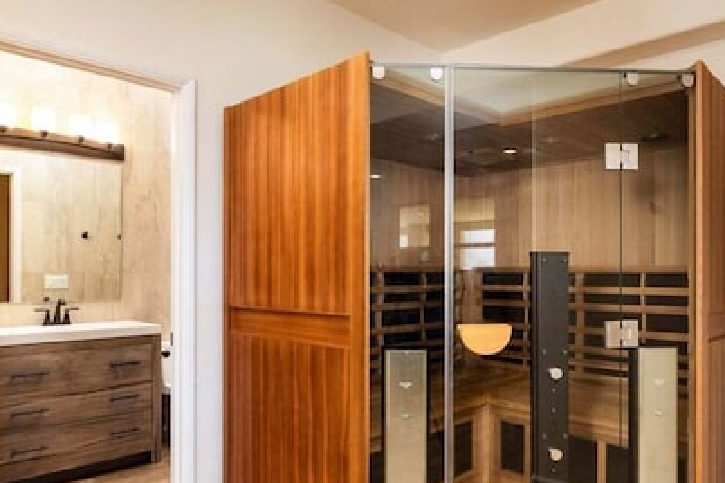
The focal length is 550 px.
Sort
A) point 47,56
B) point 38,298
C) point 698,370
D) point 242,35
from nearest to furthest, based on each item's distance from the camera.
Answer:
point 698,370 < point 47,56 < point 242,35 < point 38,298

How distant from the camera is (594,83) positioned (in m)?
2.20

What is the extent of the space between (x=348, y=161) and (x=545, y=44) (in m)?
1.98

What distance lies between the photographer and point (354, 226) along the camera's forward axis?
6.84 feet

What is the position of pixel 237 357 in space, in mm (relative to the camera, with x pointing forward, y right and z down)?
(2703, -587, 563)

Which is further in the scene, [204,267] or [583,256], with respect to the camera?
[204,267]

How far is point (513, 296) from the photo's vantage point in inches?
88.6

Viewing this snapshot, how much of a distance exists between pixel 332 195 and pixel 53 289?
9.04 ft

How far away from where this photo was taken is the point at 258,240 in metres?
2.58

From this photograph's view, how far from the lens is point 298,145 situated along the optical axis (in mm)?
2371

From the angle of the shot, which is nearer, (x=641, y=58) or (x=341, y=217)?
(x=341, y=217)

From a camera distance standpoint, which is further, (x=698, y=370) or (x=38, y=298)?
(x=38, y=298)

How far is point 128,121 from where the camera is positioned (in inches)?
174

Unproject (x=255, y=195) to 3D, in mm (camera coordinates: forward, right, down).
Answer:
(2627, -479, -207)

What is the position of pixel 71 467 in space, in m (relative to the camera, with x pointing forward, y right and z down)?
(3.55, -1.76, 1.40)

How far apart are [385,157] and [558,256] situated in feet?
2.76

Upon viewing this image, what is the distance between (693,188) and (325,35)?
2.21m

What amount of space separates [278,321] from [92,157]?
8.35ft

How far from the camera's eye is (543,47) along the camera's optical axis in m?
3.40

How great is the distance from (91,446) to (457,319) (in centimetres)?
270

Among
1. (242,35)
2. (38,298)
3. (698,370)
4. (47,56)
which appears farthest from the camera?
(38,298)

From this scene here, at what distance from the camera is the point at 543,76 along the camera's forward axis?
2270 mm

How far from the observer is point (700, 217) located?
1977mm
